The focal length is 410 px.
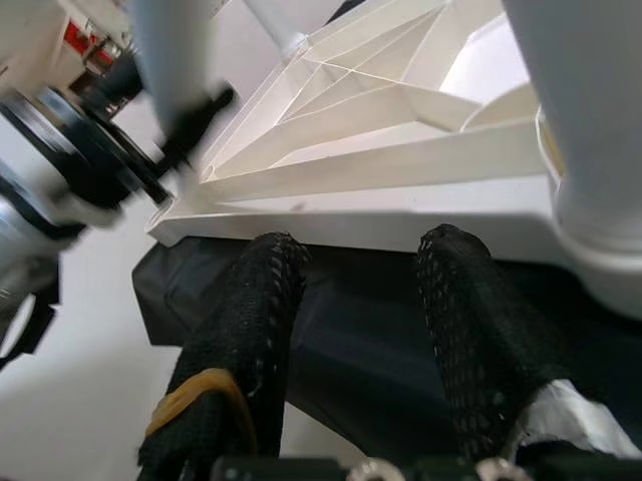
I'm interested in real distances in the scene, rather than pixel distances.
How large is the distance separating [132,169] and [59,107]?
0.146 ft

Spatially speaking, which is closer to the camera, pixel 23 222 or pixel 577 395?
pixel 577 395

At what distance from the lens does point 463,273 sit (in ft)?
0.247

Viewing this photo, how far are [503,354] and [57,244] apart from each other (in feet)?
0.789

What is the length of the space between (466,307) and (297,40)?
55.4 centimetres

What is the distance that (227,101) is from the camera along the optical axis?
9.81 inches

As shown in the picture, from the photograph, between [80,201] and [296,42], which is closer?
[80,201]

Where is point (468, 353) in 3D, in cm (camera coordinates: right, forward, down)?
(2.5, 6.9, 2.0)

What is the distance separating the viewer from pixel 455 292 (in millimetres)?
75

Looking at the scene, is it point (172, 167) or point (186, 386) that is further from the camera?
point (172, 167)

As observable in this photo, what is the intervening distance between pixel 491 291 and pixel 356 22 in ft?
1.468

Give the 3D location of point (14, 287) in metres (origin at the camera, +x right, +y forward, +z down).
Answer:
(-0.177, 0.232, 0.028)

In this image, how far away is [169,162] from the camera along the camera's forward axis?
237 millimetres

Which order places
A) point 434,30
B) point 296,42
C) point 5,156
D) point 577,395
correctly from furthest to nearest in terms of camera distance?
1. point 296,42
2. point 434,30
3. point 5,156
4. point 577,395

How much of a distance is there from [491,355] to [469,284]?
0.014 m

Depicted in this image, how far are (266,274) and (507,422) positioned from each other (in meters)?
0.047

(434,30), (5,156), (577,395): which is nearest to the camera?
(577,395)

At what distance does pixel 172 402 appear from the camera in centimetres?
6.0

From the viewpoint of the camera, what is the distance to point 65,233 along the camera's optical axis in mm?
224

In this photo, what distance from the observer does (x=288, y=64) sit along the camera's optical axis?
53.4 cm

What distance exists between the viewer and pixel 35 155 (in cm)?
19.4

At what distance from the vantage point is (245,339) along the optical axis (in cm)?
6.2

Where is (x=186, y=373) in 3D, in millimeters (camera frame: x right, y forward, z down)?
(-21, 61, 21)
